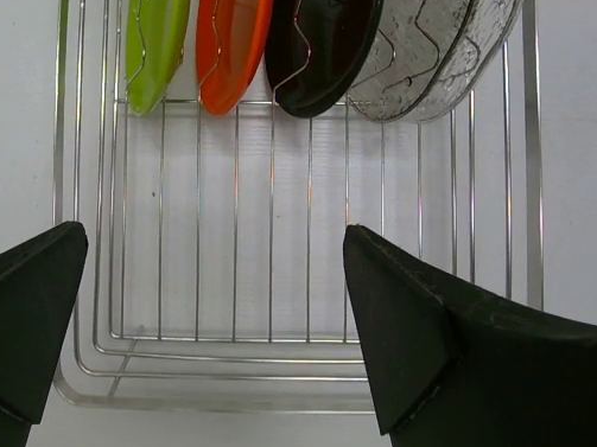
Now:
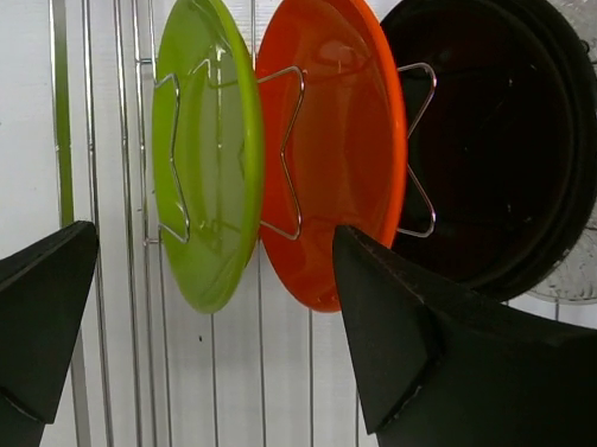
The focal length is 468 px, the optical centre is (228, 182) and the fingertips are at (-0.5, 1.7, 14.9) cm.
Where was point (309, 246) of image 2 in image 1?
[222, 69]
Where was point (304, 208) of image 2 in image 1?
[222, 44]
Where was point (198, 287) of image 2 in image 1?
[144, 101]
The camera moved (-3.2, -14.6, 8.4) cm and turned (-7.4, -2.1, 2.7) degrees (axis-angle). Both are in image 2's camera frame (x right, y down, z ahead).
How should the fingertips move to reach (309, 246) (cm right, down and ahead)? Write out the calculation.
Same point in image 1: (222, 69)
Lens distortion: small
With the camera's turn undone = (222, 69) rotated by (7.4, 2.1, -2.7) degrees = (232, 3)
Disparity in y = 3 - 246 = -243 px
Pixels from centre = 3 - 182 = -179 px
Depth = (focal length · move down - pixels from centre · move ahead) / disparity = (468 · (-14.6) - (-179) · 8.4) / (-243) = (-6832.8 - (-1503.6)) / (-243) = -5329.2 / (-243) = 21.9 cm
Right of the camera = (x - centre x) · depth / focal length = (309 - 228) · 21.9 / 468 = 3.8 cm
Down from the camera = (y - centre y) · depth / focal length = (246 - 182) · 21.9 / 468 = 3.0 cm
Offset = (right, down, depth) - fingertips = (3.8, 3.0, 21.9) - (-0.5, 1.7, 14.9) = (4.3, 1.3, 7.0) cm
If I closed now, would that point be between the fingertips? no
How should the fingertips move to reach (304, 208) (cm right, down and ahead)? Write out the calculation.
Same point in image 1: (222, 44)
Lens distortion: small
With the camera's turn undone = (222, 44) rotated by (7.4, 2.1, -2.7) degrees = (231, -25)
Disparity in y = -25 - 208 = -233 px
Pixels from centre = -25 - 182 = -207 px
Depth = (focal length · move down - pixels from centre · move ahead) / disparity = (468 · (-14.6) - (-207) · 8.4) / (-233) = (-6832.8 - (-1738.8)) / (-233) = -5094 / (-233) = 21.9 cm
Right of the camera = (x - centre x) · depth / focal length = (304 - 228) · 21.9 / 468 = 3.6 cm
Down from the camera = (y - centre y) · depth / focal length = (208 - 182) · 21.9 / 468 = 1.2 cm
Offset = (right, down, depth) - fingertips = (3.6, 1.2, 21.9) - (-0.5, 1.7, 14.9) = (4.1, -0.5, 7.0) cm
If I closed now, would that point be between the fingertips? no
